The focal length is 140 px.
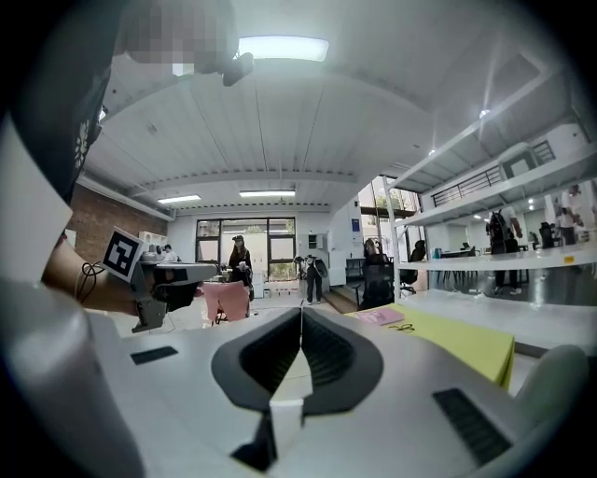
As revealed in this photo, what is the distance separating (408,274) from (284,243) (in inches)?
139.97

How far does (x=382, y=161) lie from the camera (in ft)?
6.998

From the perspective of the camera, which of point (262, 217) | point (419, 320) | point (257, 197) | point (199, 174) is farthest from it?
point (262, 217)

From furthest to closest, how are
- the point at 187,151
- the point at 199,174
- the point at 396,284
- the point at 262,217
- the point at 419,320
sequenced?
1. the point at 262,217
2. the point at 199,174
3. the point at 187,151
4. the point at 396,284
5. the point at 419,320

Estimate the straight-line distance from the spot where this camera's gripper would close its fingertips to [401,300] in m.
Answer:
1.577

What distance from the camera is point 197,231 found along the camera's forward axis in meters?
4.290

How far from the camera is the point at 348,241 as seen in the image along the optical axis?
4.613m

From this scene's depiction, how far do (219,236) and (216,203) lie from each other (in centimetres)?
114.1

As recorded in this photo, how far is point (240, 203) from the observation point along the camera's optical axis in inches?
162.51

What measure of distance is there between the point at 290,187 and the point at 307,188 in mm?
426

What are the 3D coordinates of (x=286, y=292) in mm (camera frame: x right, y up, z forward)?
(-457, -1551, 4030)

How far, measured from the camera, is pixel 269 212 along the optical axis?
460.8 centimetres

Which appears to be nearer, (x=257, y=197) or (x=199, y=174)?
(x=199, y=174)

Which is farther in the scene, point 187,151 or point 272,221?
point 272,221

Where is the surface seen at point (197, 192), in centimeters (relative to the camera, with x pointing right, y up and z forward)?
(-277.4, 126.2, 312.5)

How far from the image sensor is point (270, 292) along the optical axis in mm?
3972

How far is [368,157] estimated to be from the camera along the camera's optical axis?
220.2 centimetres

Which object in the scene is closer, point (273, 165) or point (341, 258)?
point (273, 165)

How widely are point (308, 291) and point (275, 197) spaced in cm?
269.4

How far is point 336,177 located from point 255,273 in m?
3.289

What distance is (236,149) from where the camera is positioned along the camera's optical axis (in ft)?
6.277

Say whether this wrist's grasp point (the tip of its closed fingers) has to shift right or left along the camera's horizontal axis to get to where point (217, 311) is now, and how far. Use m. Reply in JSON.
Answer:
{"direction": "left", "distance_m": 1.115}

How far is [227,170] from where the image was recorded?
2413mm

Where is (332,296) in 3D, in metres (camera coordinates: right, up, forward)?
(0.765, -1.413, 3.384)

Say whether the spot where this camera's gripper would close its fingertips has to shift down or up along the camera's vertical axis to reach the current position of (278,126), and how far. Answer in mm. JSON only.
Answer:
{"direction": "up", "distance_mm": 1576}

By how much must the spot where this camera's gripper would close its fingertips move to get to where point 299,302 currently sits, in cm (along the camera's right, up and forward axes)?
(-5.0, -147.6, 317.7)

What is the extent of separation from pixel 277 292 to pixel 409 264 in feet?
11.893
